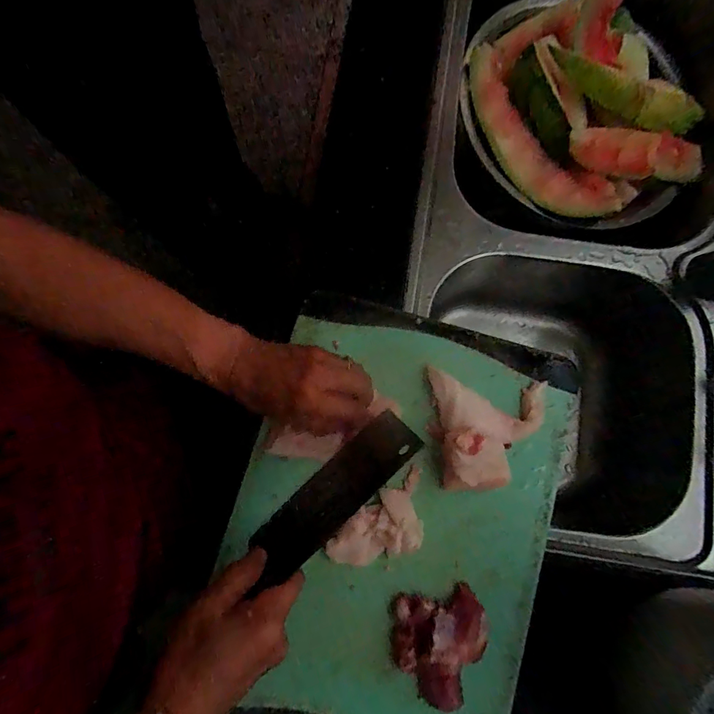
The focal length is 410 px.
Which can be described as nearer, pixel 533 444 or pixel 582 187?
pixel 533 444

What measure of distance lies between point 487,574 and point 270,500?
0.728 feet

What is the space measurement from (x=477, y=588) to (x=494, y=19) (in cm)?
74.1

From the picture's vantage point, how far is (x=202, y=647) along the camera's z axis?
27.5 centimetres

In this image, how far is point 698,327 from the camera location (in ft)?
1.564

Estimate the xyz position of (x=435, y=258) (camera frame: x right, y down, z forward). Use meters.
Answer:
(0.095, -0.120, 0.502)

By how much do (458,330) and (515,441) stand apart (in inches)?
4.92

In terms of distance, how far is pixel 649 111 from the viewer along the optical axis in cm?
55.8

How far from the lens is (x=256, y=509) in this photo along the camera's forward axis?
0.406 m

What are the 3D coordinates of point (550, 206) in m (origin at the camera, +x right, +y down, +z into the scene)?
(0.259, -0.202, 0.550)

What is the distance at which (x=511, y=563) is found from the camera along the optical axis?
15.51 inches

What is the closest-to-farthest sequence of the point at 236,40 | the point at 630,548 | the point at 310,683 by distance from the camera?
the point at 310,683 < the point at 630,548 < the point at 236,40

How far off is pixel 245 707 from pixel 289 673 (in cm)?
4.6

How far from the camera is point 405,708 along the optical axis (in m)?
0.372

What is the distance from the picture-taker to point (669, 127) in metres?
0.569

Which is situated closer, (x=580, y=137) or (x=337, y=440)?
(x=337, y=440)

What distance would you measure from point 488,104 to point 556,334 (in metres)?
0.344

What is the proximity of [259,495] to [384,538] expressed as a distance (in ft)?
0.426

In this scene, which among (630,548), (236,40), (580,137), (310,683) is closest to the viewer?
(310,683)

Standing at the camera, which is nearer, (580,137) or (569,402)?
(569,402)

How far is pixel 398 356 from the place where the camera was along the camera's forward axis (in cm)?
43.0

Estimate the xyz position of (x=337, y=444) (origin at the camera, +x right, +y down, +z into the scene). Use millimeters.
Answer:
(-19, 85, 398)

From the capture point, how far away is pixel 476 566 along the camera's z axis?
1.304 ft
